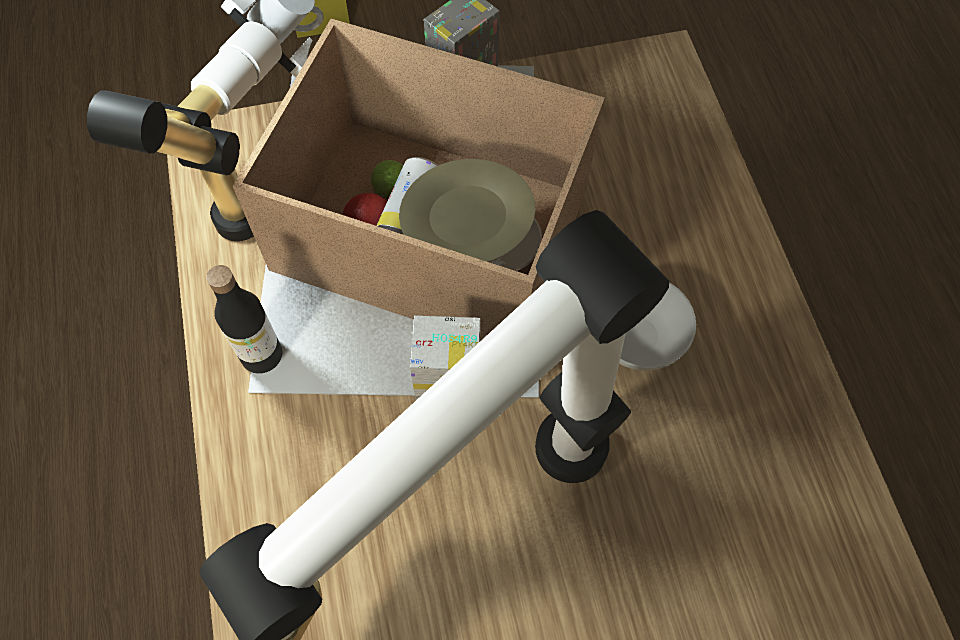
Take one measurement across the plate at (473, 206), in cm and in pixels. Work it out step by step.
True size ≈ 18.3 cm
Edge pixels: (410, 186), (531, 225)
Size in the image = √((531 - 410)² + (225 - 186)²) = 127 px
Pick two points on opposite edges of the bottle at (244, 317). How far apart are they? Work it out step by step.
True size ≈ 5.8 cm
Edge pixels: (221, 329), (263, 308)
Size in the image = √((263 - 221)² + (329 - 308)²) = 47 px
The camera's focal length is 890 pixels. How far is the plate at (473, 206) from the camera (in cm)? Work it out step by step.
Distance = focal length · true size / size in the image = 890 · 18.3 / 127 = 128.2 cm
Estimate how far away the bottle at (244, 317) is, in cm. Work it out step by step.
Distance = focal length · true size / size in the image = 890 · 5.8 / 47 = 109.8 cm
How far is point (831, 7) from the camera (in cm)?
259.1
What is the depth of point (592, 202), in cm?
137.7
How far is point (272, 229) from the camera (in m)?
1.19
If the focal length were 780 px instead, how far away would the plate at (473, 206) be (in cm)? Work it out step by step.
Distance = focal length · true size / size in the image = 780 · 18.3 / 127 = 112.4 cm
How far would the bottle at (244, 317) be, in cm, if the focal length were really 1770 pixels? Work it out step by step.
Distance = focal length · true size / size in the image = 1770 · 5.8 / 47 = 218.4 cm
